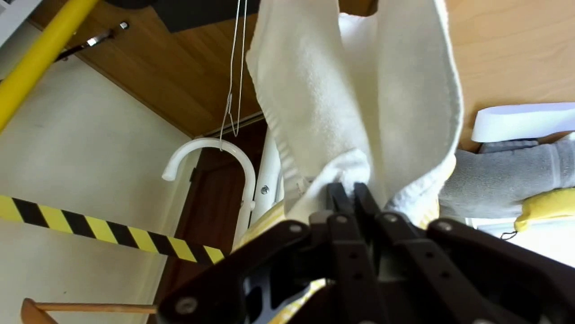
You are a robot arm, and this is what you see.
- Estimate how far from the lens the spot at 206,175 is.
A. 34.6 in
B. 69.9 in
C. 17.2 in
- B. 69.9 in
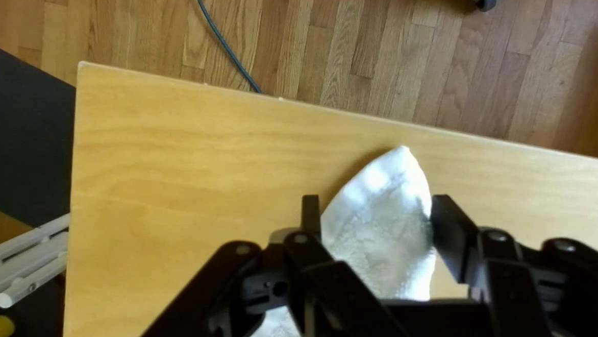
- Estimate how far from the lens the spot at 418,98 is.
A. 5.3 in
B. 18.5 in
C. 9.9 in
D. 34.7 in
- D. 34.7 in
